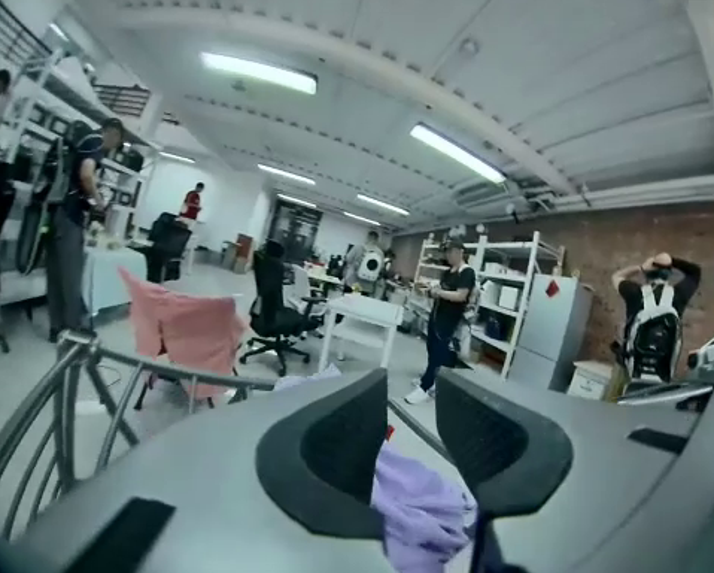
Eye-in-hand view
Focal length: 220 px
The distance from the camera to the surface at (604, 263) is 1.56 m.
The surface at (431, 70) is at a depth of 1.33 m.
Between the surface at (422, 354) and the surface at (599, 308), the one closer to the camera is the surface at (599, 308).
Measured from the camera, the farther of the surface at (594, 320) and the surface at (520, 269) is the surface at (520, 269).
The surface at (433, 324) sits 2.10 m from the camera.
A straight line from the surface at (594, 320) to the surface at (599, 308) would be 0.15 m long.
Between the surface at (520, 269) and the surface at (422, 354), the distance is 2.00 m.
